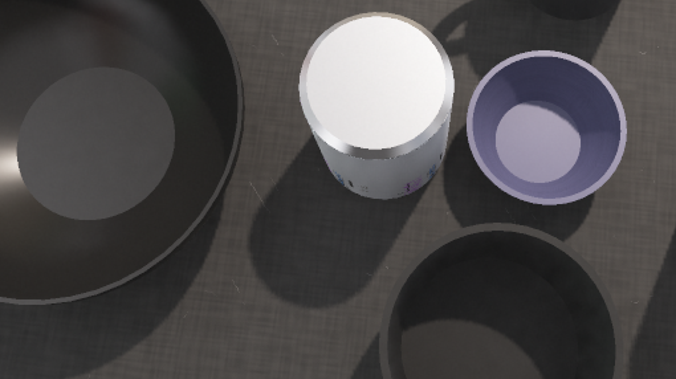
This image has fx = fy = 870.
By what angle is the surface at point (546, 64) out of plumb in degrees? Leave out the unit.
18

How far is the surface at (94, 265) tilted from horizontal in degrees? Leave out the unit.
41

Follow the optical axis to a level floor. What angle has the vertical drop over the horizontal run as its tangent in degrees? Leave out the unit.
78

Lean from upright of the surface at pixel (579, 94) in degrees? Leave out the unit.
26

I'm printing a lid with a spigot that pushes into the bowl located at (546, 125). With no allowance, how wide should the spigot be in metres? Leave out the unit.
0.08

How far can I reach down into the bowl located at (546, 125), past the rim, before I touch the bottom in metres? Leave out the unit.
0.03

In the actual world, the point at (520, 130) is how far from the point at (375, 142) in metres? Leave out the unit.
0.14

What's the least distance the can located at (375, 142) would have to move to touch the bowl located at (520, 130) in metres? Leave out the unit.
0.01

